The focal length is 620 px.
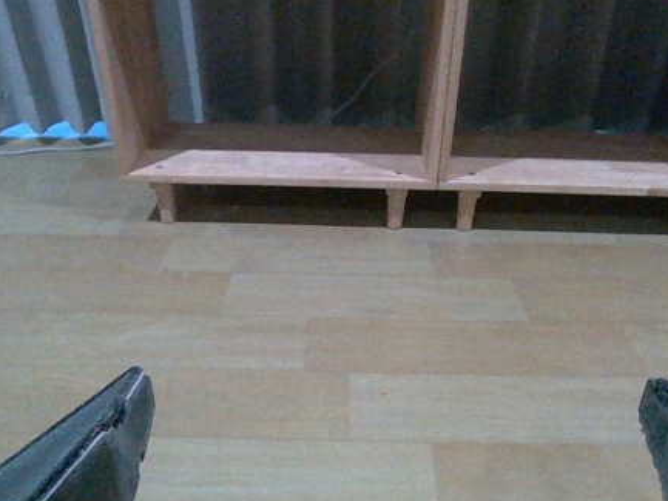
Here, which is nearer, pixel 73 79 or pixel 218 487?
pixel 218 487

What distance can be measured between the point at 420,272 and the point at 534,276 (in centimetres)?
20.4

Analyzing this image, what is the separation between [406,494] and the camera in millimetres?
695

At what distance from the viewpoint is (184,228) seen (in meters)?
1.225

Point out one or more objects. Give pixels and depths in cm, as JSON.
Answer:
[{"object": "floor", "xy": [357, 307], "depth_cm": 100.5}]

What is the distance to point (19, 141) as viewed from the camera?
63.58 inches

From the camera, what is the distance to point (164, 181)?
122.3cm

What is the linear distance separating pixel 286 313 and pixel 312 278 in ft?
0.368

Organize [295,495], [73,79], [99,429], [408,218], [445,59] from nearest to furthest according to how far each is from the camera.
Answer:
[99,429], [295,495], [445,59], [408,218], [73,79]

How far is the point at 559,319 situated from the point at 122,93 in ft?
2.871

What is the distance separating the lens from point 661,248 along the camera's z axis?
119.1cm

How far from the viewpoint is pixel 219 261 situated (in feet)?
3.679

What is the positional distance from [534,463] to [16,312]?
809 millimetres

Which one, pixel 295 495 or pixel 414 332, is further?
pixel 414 332

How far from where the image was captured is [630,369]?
0.880 meters

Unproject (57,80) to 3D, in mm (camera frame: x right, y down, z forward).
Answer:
(-685, -421, 1539)

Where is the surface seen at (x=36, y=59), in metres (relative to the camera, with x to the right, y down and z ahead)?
(-0.728, -0.468, 1.517)

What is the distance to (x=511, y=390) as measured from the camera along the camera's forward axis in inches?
33.13
